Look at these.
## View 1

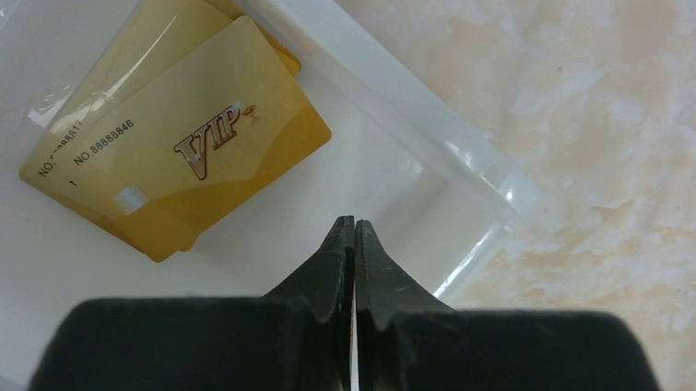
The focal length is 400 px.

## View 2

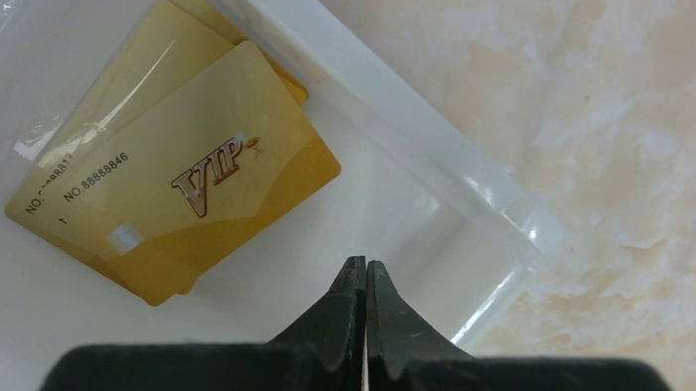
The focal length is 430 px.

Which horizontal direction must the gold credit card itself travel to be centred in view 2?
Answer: right
